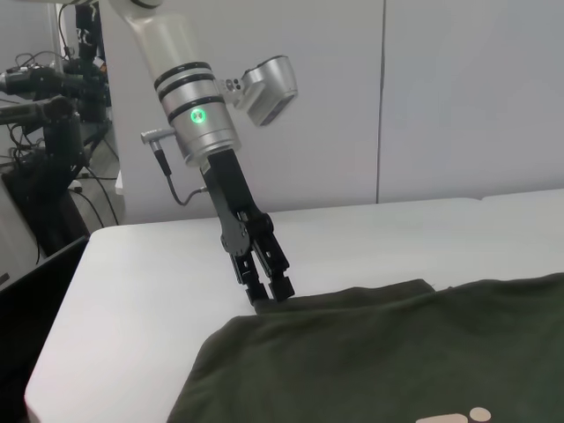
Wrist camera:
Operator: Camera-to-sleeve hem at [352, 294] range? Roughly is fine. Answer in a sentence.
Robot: In this image, the depth of the sleeve hem at [352, 294] is roughly 55 centimeters.
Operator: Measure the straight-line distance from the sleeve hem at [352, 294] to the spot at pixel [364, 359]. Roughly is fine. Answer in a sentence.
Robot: Measured in 3D, the distance from the sleeve hem at [352, 294] to the spot at pixel [364, 359] is 12 centimeters.
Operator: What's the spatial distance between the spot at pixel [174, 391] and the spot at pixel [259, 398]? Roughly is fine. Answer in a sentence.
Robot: The direct distance between the spot at pixel [174, 391] and the spot at pixel [259, 398] works out to 7 centimeters.
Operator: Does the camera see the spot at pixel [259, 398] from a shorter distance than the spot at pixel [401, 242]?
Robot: Yep.
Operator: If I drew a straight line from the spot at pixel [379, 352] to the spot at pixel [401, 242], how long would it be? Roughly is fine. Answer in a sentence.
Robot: The spot at pixel [379, 352] and the spot at pixel [401, 242] are 27 centimeters apart.
